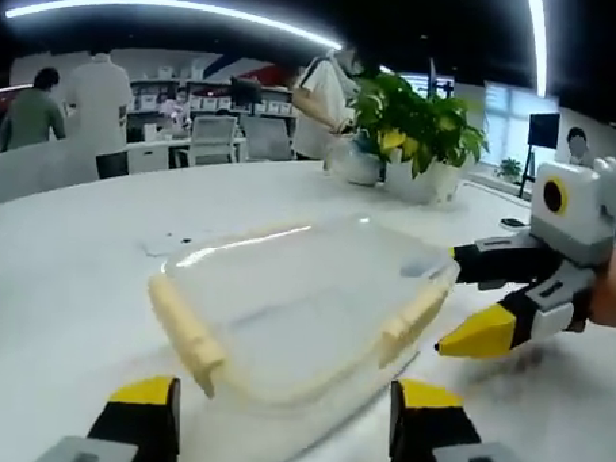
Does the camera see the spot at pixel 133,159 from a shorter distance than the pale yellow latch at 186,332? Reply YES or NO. NO
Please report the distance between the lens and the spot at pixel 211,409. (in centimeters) 13.0
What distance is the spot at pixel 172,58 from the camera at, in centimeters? 426.4
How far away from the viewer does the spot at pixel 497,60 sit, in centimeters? 364.6
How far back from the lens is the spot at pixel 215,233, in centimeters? 37.2
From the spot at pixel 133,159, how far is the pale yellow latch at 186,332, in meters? 2.764
